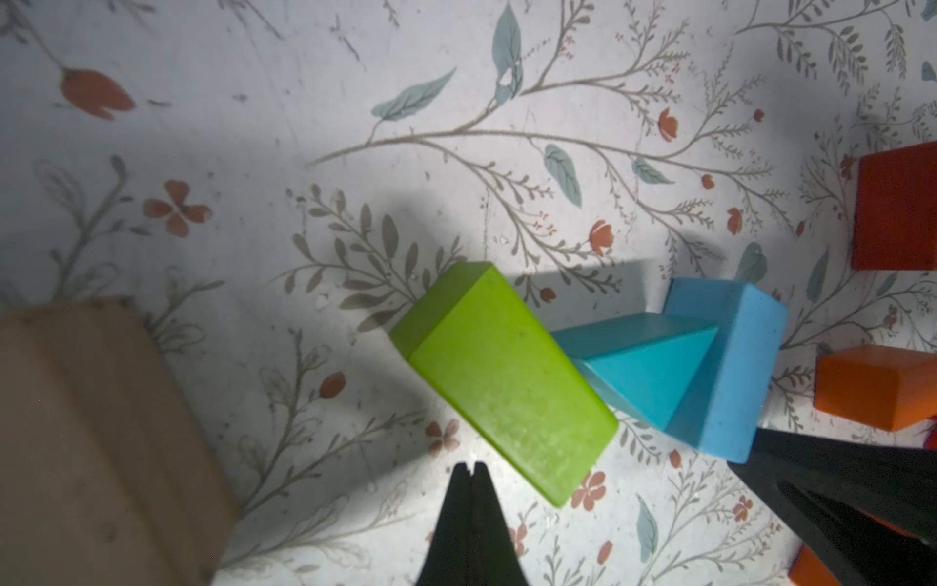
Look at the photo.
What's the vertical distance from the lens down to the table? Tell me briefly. It's 9.7 centimetres up.
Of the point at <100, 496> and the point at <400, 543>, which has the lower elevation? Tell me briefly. It's the point at <400, 543>.
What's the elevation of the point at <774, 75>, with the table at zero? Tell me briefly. Its height is 0.0 centimetres.
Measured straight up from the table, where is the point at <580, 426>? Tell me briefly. It's 2.9 centimetres up.
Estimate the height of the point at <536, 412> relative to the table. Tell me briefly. It's 2.8 centimetres up.
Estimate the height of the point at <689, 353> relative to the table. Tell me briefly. Its height is 2.6 centimetres.
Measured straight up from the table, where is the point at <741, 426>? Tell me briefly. Its height is 3.0 centimetres.
